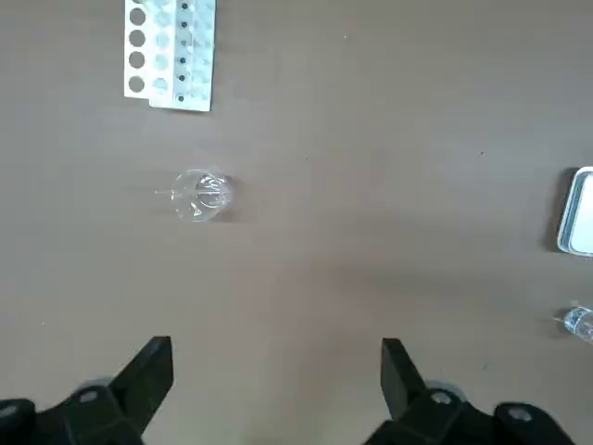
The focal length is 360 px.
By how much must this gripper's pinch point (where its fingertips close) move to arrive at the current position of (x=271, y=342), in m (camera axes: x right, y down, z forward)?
(-0.042, 0.163, 0.512)

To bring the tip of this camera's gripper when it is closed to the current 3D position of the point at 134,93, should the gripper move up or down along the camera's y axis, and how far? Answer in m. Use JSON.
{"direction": "up", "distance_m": 0.241}

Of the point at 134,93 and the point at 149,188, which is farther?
the point at 149,188

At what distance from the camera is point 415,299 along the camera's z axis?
0.655 meters

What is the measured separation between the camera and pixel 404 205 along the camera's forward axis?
0.627 meters

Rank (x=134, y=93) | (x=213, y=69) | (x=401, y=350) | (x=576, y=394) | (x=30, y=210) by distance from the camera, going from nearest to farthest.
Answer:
(x=401, y=350) < (x=134, y=93) < (x=213, y=69) < (x=30, y=210) < (x=576, y=394)

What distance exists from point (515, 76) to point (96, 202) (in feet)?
2.444

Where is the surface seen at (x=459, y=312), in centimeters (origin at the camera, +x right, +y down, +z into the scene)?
(29.6, 15.7, 65.9)

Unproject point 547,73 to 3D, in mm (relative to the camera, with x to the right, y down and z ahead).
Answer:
(414, -256, 592)

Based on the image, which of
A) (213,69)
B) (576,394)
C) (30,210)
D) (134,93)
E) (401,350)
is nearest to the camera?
(401,350)

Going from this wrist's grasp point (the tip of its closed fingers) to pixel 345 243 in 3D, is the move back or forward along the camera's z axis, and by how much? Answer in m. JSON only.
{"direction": "forward", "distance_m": 0.482}

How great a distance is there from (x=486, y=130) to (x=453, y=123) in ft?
0.193

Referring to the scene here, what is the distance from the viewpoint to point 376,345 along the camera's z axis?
2.194 feet

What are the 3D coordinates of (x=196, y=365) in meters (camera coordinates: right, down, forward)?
(-0.191, 0.260, 0.675)

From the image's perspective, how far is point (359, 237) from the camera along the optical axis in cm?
63.6

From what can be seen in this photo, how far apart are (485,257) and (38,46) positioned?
0.841m

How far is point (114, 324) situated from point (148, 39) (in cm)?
48.9

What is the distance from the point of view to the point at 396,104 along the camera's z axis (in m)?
0.600

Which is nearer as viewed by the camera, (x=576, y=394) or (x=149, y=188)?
(x=149, y=188)

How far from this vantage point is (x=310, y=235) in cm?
63.5

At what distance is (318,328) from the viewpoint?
0.664 meters

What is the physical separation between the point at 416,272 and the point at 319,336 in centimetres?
21.3

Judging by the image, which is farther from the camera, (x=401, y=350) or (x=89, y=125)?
(x=89, y=125)

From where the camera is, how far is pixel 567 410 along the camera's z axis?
0.691 m

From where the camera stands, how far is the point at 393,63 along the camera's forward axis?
59.0 cm

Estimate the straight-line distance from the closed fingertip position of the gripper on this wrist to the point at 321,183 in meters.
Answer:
0.484

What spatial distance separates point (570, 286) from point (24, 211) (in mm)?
991
